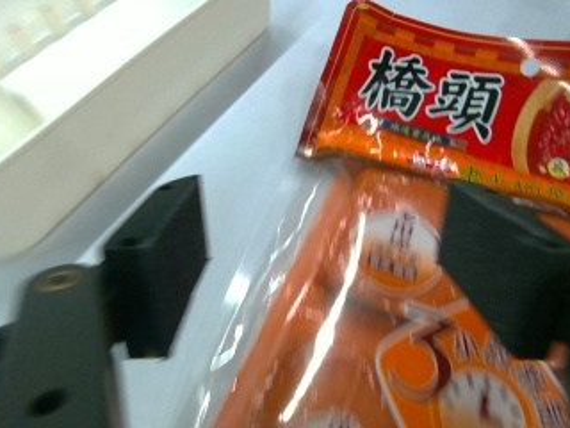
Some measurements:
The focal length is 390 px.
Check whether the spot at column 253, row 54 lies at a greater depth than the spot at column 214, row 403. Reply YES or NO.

YES.

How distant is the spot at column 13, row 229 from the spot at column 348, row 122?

0.154 m.

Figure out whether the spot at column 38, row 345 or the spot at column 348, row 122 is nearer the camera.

The spot at column 38, row 345.

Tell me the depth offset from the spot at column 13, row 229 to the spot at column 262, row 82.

0.071 m.

